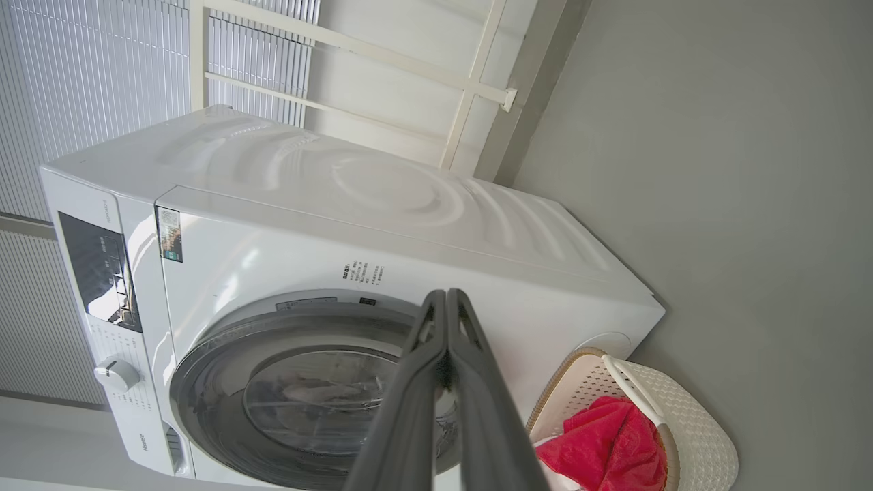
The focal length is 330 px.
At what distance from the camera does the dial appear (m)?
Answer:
0.47
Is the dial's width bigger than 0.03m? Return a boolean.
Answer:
true
